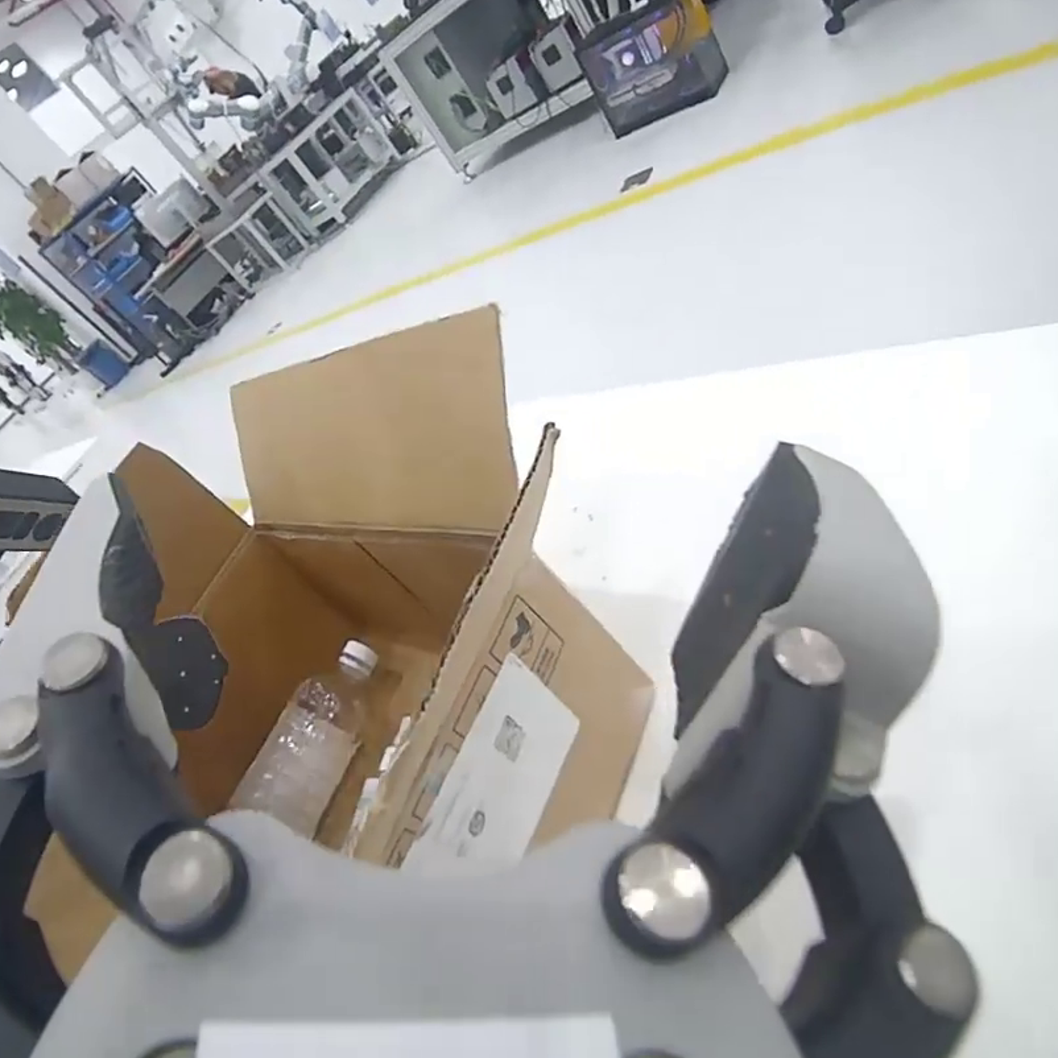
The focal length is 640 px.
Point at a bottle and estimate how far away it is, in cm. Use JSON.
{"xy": [301, 765], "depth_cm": 47.4}
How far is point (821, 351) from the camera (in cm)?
131.9
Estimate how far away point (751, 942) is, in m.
0.282
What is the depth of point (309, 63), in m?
5.549
